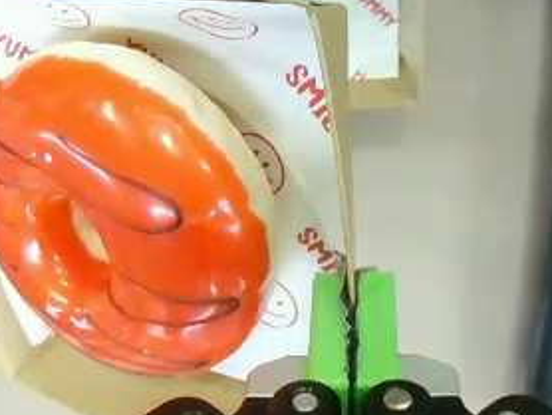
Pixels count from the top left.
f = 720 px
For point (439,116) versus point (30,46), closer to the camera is point (30,46).
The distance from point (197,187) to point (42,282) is 5.3 centimeters.
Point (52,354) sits 21.8 centimeters from the camera.
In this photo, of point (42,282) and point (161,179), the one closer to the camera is point (161,179).
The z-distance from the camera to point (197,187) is 13.1 centimeters.
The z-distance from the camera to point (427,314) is 40.8 centimeters.
